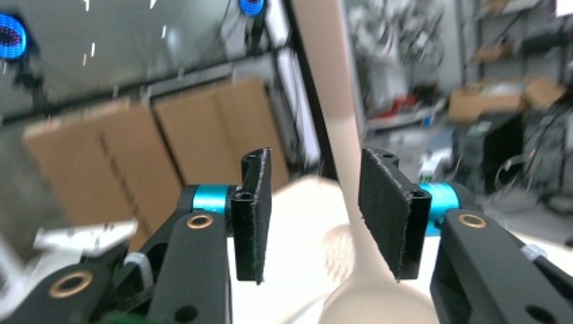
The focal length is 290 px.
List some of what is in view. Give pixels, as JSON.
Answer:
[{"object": "spatula handle", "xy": [327, 81]}]

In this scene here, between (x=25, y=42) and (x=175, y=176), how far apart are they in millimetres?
1149

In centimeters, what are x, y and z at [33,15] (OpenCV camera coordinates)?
(-182.9, -105.2, 210.5)

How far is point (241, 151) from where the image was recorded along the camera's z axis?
2.156 meters

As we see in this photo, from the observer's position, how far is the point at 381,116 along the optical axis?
2.924 meters

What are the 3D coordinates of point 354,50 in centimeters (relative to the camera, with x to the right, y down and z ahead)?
(66.7, -109.2, 288.7)

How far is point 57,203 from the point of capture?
7.482 feet

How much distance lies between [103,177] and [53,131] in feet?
1.126

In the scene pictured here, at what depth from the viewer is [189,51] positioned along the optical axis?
2.655m

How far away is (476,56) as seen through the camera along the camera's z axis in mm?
2739

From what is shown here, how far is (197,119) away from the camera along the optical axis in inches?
77.15

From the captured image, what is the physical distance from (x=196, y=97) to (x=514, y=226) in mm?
1882

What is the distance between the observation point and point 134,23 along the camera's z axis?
2.419 metres

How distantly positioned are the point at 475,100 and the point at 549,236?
4.623 feet

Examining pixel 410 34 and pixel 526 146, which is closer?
pixel 526 146

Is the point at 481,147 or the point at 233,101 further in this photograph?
the point at 233,101

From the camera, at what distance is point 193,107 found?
1939 mm

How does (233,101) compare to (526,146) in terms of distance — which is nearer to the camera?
(526,146)
